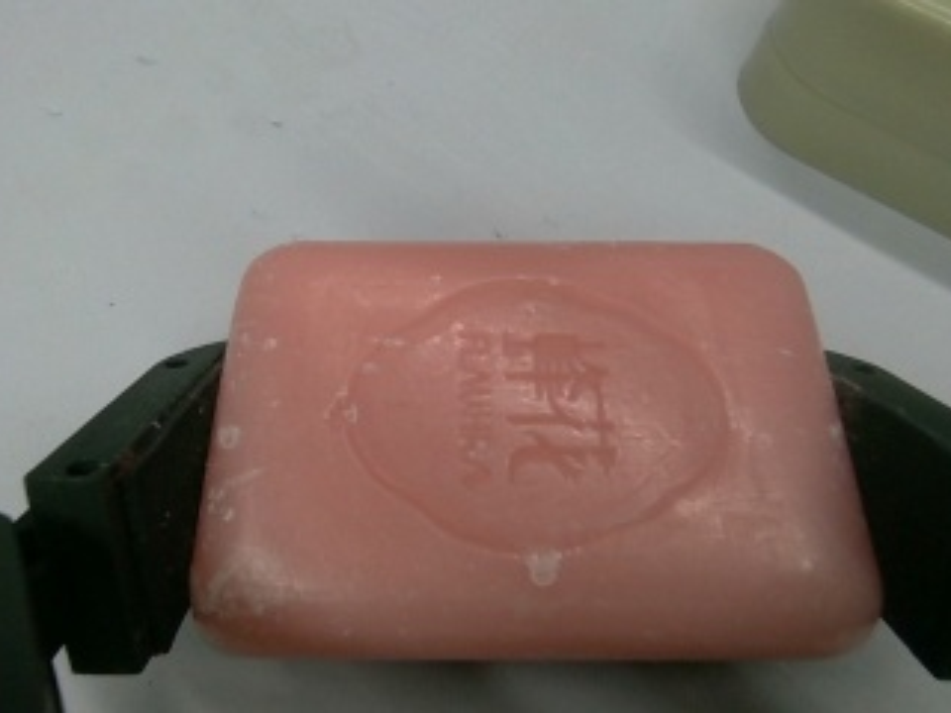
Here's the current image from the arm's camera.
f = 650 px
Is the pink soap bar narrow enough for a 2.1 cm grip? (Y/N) N
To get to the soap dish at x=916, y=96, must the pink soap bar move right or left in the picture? right
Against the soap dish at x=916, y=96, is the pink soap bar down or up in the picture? down
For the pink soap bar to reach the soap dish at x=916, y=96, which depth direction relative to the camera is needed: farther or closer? farther
